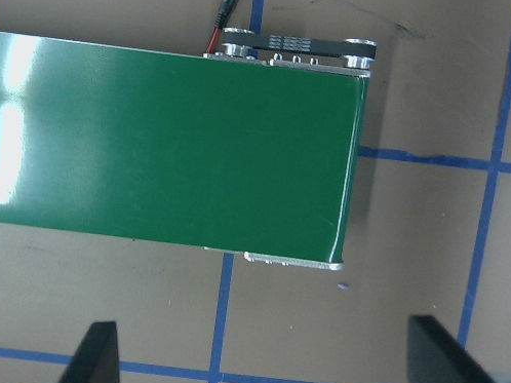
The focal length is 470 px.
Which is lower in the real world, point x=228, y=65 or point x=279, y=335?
point x=279, y=335

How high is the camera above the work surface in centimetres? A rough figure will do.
44

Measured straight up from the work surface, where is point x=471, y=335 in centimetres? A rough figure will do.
0

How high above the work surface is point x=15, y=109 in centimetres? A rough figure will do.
7

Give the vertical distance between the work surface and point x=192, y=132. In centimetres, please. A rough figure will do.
7

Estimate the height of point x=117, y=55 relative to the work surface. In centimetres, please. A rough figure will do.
7

